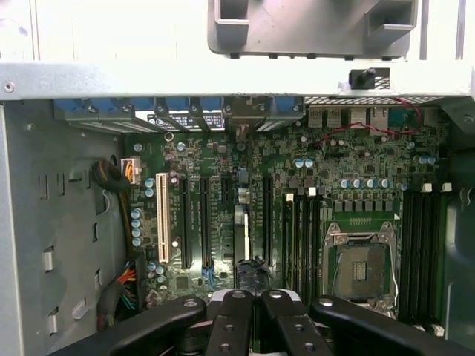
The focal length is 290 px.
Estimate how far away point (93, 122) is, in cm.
18.7
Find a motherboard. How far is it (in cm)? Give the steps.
Pixel: (304, 200)
Endpoints: (131, 212), (439, 212)
Apparent size = 439 - 131 = 308 px
Real size ≈ 30.9 cm
Distance from the camera = focal length × real size / apparent size = 290 × 30.9 / 308 = 29.1 cm
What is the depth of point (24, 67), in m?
0.130
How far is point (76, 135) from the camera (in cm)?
20.1
